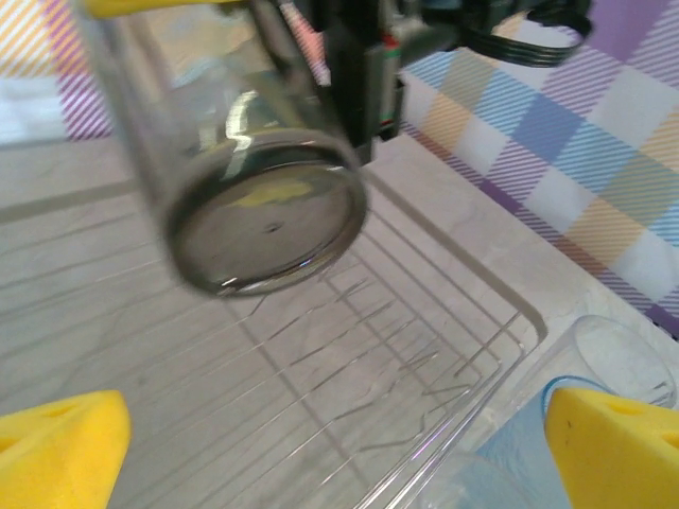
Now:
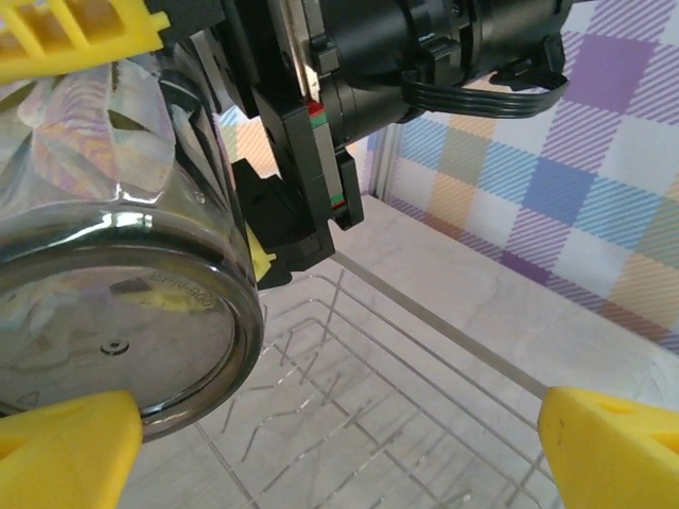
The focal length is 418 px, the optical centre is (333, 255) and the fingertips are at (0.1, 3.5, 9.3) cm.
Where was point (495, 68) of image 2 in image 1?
[534, 6]
